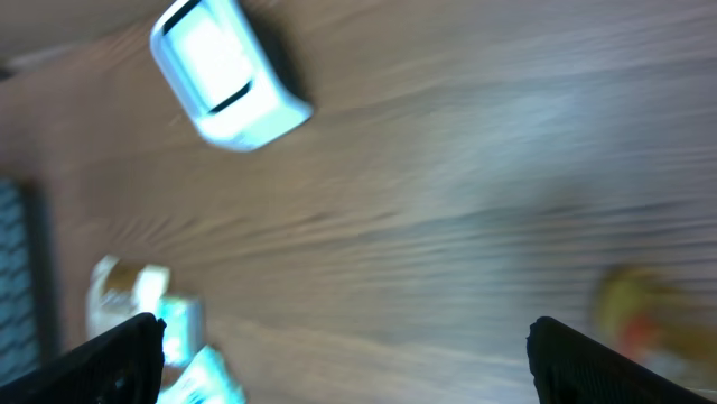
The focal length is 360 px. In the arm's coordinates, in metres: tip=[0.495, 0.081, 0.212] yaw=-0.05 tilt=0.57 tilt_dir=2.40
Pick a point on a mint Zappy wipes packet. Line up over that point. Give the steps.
Mint Zappy wipes packet: pixel (205, 386)
Going straight down, the gripper lands at: (475, 226)
Offset right in the image ~ -0.288 m
Offset up in the image ~ -0.206 m
Image right, in the arm's axes = (cos(yaw), sin(yaw)) = (cos(-0.05), sin(-0.05)) = (0.999, -0.050)
Image up, in the arm's axes = (-sin(yaw), cos(yaw)) = (0.050, 0.999)
Move = offset right * image right + offset up * image up = -0.288 * (0.999, -0.050) + (-0.206) * (0.050, 0.999) = (-0.298, -0.191) m
Target = tip + move = (0.495, 0.081) + (-0.298, -0.191) = (0.197, -0.110) m
Length of the move = sqrt((-0.298)**2 + (-0.191)**2) = 0.354 m
Lined up before the move (within 0.02 m)? 0.354 >= 0.02, so no
